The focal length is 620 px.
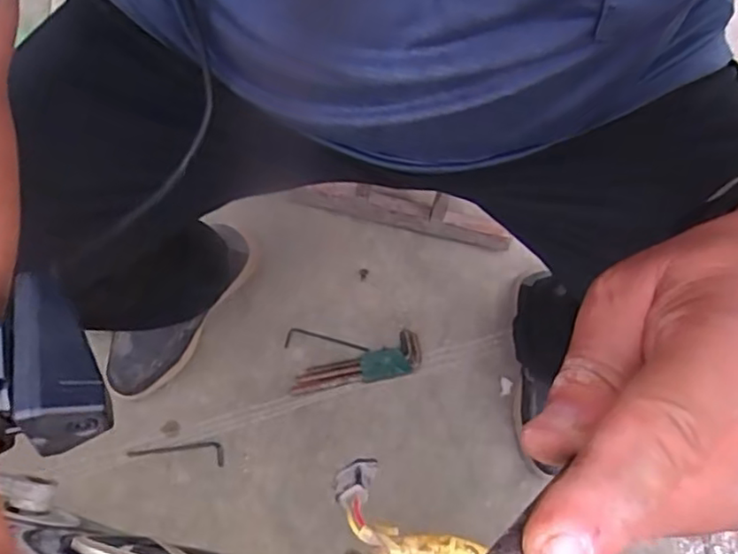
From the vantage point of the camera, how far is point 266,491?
2.700 feet

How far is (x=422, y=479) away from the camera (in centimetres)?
80.8

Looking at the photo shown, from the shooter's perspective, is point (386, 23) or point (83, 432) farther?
point (386, 23)

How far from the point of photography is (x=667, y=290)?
17.9 centimetres

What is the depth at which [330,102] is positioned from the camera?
0.349m

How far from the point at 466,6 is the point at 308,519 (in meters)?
0.703

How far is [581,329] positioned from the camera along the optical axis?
193 mm

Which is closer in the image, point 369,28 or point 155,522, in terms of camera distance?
point 369,28

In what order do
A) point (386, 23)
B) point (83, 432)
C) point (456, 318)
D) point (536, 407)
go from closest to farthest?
point (83, 432) → point (386, 23) → point (536, 407) → point (456, 318)

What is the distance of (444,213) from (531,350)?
8.90 inches

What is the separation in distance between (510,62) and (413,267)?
0.572 m

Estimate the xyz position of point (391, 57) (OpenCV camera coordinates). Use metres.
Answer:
(0.011, -0.109, 0.306)

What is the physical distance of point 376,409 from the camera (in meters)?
0.835

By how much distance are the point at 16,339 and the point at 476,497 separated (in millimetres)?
682

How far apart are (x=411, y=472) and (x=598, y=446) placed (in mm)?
705

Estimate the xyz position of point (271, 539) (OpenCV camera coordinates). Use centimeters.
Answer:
(-12.8, 34.2, 80.7)

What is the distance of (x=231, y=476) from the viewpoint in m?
0.827

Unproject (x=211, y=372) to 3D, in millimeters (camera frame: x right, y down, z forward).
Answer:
(-210, 127, 826)

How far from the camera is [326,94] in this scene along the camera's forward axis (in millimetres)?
348

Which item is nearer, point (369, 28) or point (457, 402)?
point (369, 28)

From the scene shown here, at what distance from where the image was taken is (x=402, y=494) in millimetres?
802

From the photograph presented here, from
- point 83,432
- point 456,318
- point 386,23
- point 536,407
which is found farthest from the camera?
point 456,318

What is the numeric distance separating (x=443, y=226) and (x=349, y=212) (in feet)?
0.431
